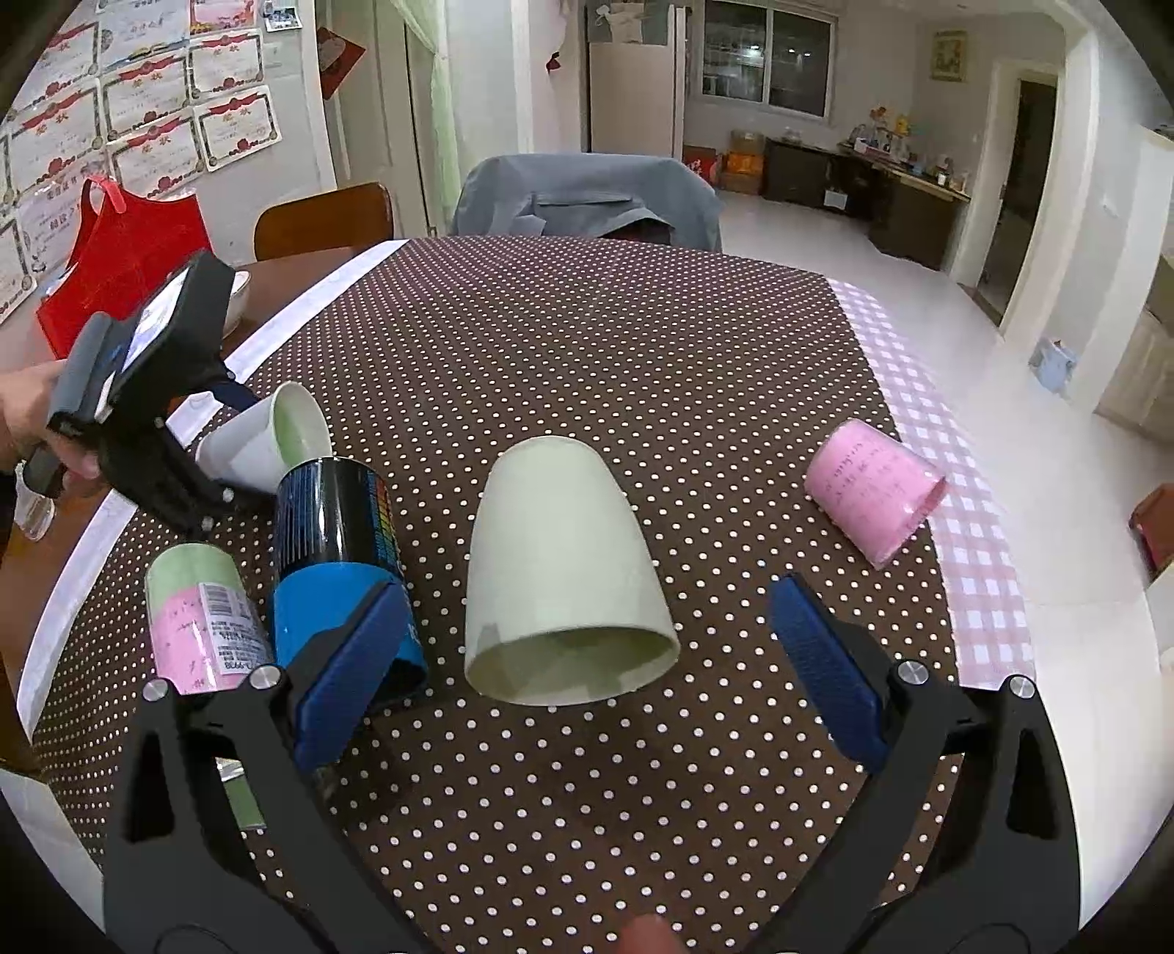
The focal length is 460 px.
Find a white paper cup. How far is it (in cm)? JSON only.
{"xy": [569, 621], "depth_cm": 13.1}
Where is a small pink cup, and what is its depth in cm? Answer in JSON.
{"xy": [874, 488], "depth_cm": 20.2}
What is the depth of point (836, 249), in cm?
271.4
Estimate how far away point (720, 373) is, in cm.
34.4
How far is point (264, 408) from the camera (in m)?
0.204
